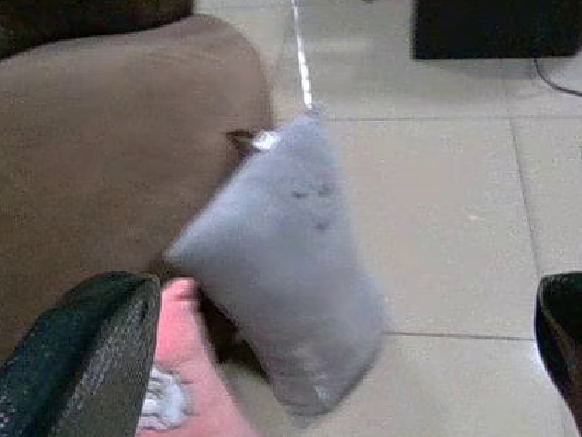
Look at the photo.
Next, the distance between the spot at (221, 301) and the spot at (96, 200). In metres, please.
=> ~0.177 m
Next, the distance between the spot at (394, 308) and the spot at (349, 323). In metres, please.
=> ~0.194 m
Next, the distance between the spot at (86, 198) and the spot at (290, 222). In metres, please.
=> ~0.226 m
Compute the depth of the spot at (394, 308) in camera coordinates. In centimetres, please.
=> About 93.9 cm from the camera.
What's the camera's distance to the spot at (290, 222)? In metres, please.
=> I'd estimate 0.663 m.
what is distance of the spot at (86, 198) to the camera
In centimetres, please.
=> Estimated at 63.6 cm.
